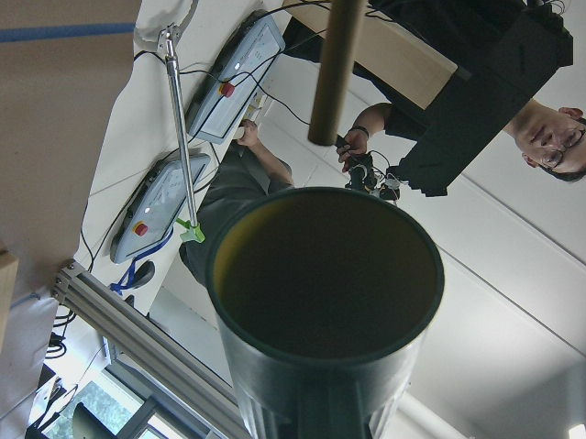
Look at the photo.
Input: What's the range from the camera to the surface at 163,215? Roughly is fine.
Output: Roughly 1.08 meters.
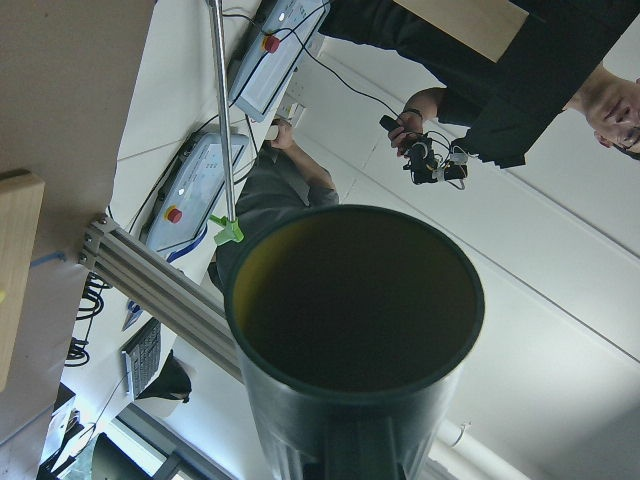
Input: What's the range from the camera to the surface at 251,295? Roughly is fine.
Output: Roughly 0.16 meters.
